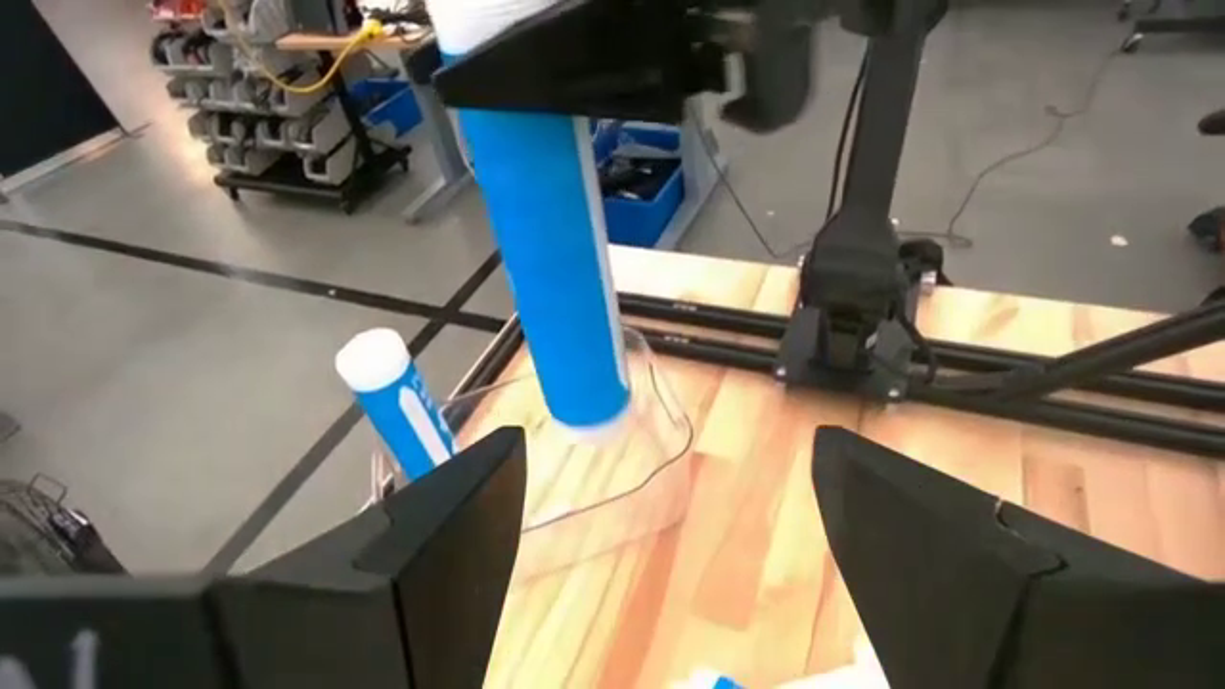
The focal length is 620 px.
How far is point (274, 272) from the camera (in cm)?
260.5
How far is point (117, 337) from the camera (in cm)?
243.4
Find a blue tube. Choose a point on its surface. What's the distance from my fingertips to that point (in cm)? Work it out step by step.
Where the fingertips would meet: at (675, 458), depth ≈ 11.0 cm
Blue tube: at (529, 150), depth ≈ 22.9 cm
Ahead = object depth − fingertip depth = 22.9 − 11.0 = 11.9 cm
Right of the fingertips ≈ -4.3 cm
Down from the fingertips ≈ -9.3 cm
Straight-line distance = √(ahead² + right² + down²) = √(11.9² + (-4.3)² + (-9.3)²) = 15.7 cm
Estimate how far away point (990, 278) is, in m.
1.950
